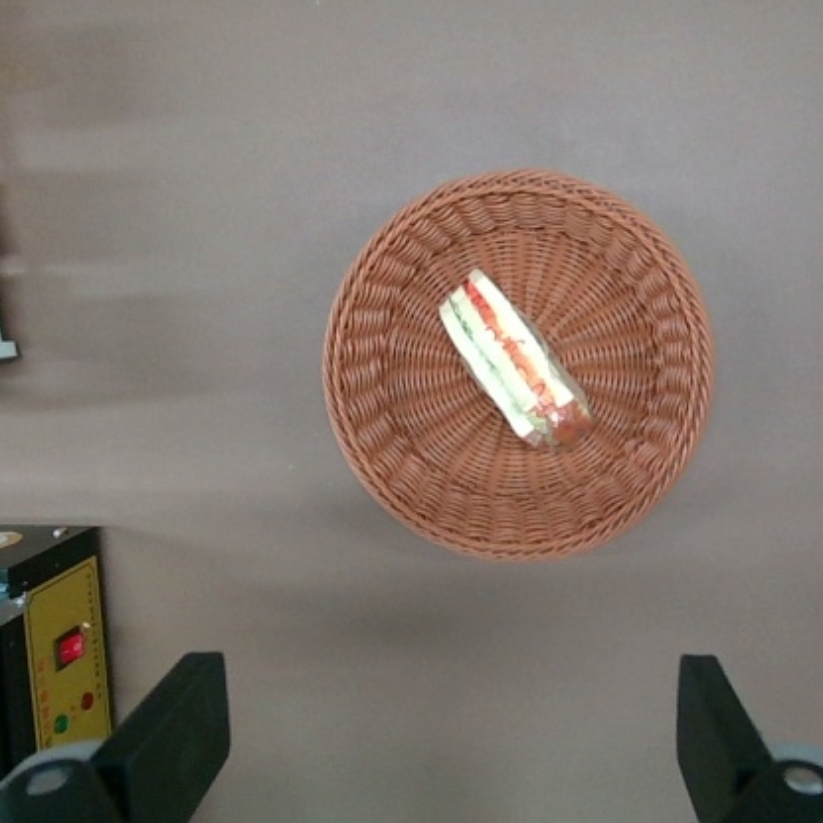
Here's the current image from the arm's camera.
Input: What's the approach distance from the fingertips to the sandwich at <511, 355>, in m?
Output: 0.380 meters
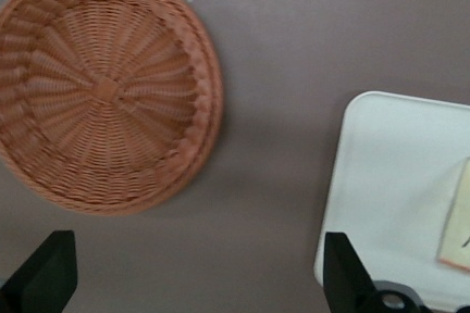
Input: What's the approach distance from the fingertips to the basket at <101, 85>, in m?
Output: 0.368 meters
